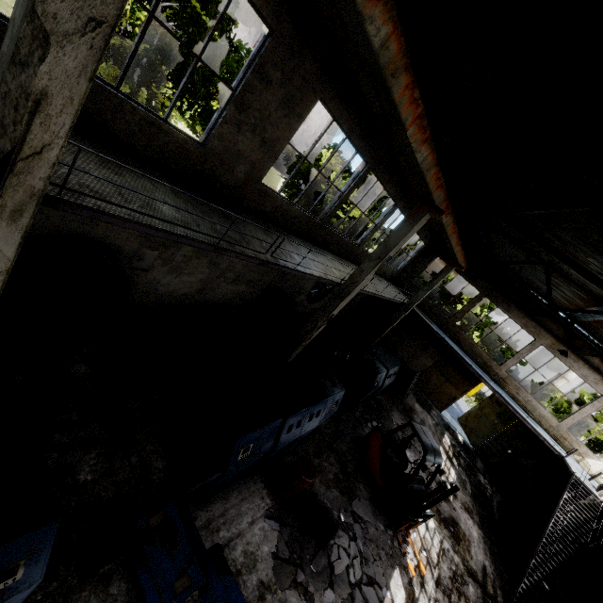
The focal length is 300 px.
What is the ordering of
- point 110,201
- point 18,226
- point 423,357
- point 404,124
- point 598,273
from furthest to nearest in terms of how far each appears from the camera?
point 423,357, point 598,273, point 404,124, point 110,201, point 18,226

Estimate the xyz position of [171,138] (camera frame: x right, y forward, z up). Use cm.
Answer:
(-267, 621, 337)

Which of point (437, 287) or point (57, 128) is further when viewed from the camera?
point (437, 287)

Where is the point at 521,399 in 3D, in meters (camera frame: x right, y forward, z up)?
(13.44, 18.42, -6.02)

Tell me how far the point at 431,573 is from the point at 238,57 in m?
25.5

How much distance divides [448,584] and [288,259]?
426 inches

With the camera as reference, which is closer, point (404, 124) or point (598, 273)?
point (404, 124)

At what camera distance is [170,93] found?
13344mm

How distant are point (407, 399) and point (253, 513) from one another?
14203 millimetres

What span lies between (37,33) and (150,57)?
15104 millimetres

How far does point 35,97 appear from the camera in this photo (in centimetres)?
247

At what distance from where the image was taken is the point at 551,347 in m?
17.9

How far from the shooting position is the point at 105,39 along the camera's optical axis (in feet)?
8.11

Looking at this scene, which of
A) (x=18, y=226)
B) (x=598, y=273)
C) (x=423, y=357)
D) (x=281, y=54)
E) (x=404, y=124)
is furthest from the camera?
(x=423, y=357)

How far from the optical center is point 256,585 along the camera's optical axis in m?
5.69

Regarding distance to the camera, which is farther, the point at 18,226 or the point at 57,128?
the point at 18,226

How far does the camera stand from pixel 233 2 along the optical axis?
44.7 ft

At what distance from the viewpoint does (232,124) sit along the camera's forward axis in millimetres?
6758

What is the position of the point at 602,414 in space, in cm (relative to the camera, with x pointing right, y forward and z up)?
(3332, 3338, -1246)

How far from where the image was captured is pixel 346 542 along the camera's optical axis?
7.41 meters

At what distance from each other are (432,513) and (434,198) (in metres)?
9.57

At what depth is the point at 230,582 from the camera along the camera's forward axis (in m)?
4.04

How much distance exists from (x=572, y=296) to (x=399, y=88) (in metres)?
14.5
